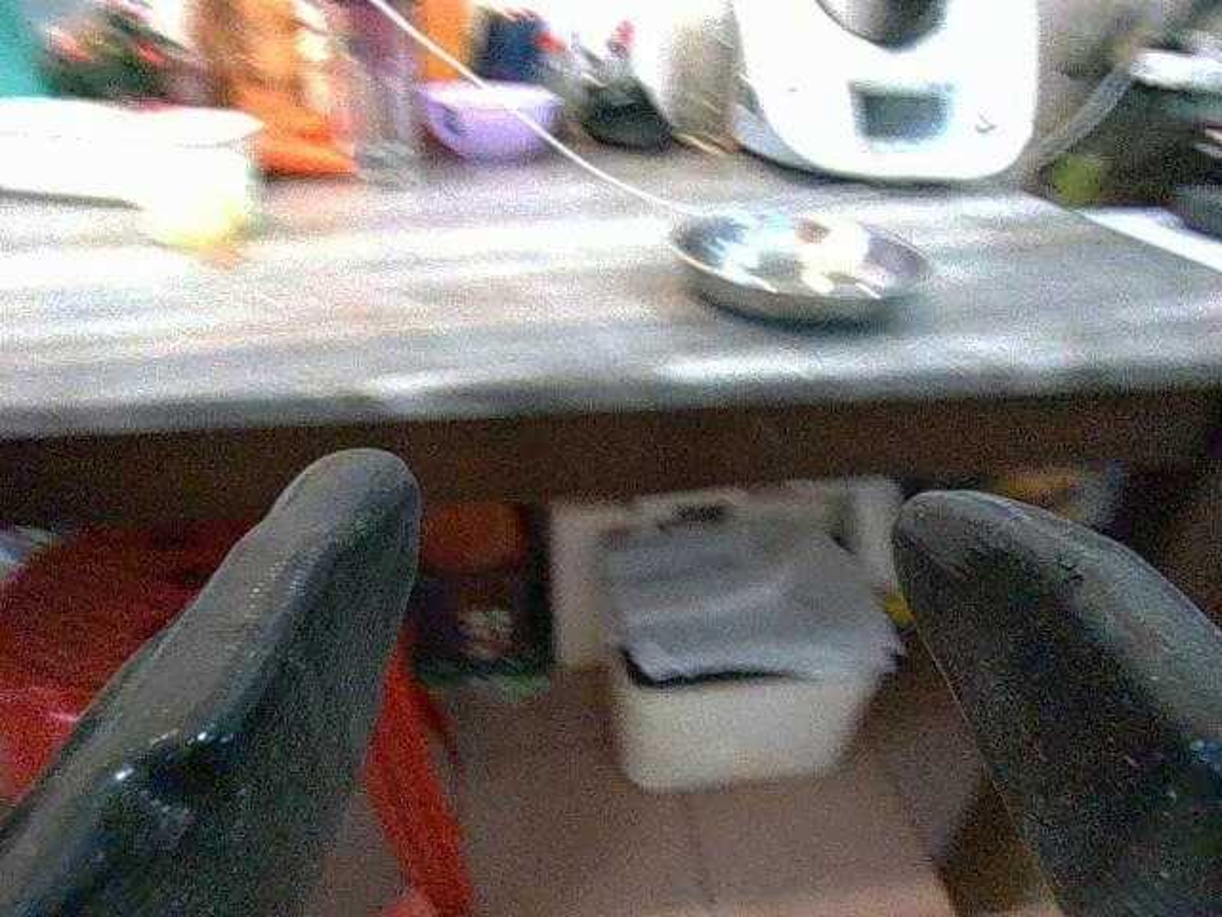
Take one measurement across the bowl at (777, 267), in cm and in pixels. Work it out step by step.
Actual size ~ 14.8 cm
Edge pixels: (685, 265), (929, 272)
Size in the image = sqrt((929 - 685)**2 + (272 - 265)**2) = 244 px
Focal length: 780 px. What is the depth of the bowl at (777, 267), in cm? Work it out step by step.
Distance = focal length * actual size / size in the image = 780 * 14.8 / 244 = 47.3 cm
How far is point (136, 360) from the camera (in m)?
0.394
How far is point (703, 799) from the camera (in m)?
1.002
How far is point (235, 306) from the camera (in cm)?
46.1
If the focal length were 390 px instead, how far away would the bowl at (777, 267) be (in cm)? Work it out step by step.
Distance = focal length * actual size / size in the image = 390 * 14.8 / 244 = 23.7 cm
